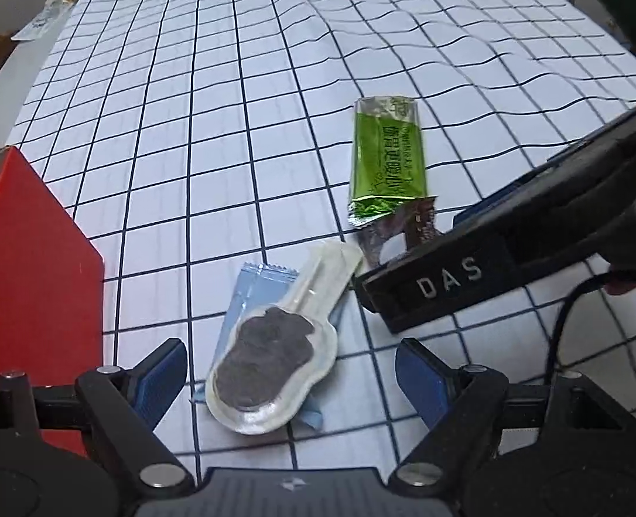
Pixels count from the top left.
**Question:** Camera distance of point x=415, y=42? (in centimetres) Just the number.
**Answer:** 37.9

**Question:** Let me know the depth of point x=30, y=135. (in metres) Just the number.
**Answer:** 0.369

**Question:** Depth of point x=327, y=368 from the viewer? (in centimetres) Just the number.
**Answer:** 19.7

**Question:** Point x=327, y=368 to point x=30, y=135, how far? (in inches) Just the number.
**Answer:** 15.3

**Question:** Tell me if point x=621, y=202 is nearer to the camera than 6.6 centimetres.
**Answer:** no

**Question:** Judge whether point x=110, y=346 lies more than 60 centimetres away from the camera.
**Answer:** no

